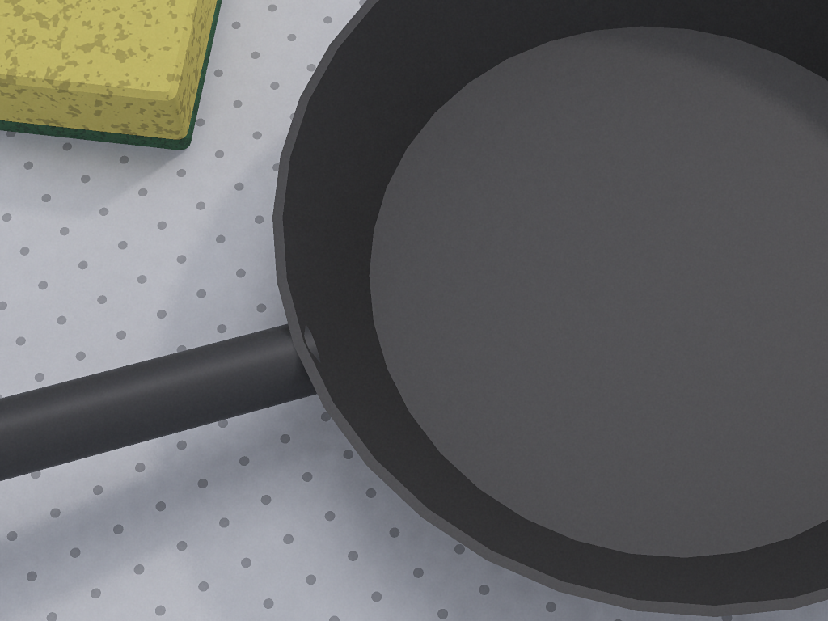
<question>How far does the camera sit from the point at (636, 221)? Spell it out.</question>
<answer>fifty-one centimetres</answer>
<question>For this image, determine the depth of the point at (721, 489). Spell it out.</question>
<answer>forty-seven centimetres</answer>
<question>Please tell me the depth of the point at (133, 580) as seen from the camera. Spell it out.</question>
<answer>forty-six centimetres</answer>
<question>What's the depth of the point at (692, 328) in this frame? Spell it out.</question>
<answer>forty-nine centimetres</answer>
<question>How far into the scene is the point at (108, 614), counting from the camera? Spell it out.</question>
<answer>forty-six centimetres</answer>
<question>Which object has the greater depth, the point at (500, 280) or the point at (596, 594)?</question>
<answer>the point at (500, 280)</answer>
